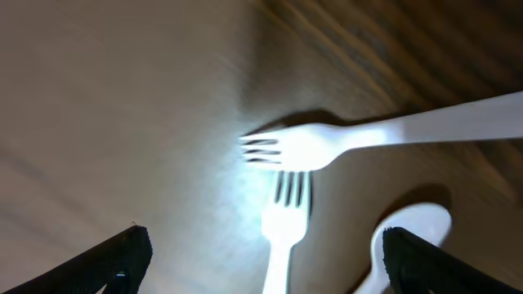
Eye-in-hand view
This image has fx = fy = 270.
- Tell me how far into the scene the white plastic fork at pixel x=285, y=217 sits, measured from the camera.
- Maybe 16.2 cm.
